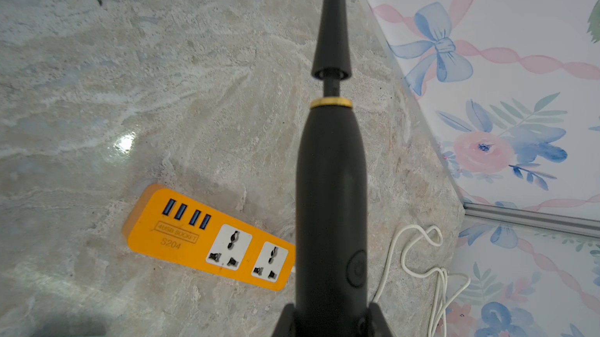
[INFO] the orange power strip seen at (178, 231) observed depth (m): 0.214
